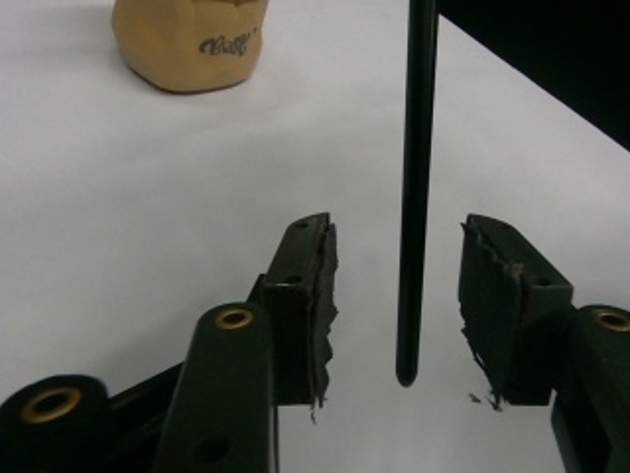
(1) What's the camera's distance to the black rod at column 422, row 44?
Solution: 8.6 centimeters
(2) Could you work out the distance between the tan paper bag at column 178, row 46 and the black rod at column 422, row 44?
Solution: 18.4 centimeters
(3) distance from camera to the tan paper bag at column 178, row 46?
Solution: 22.3 centimeters
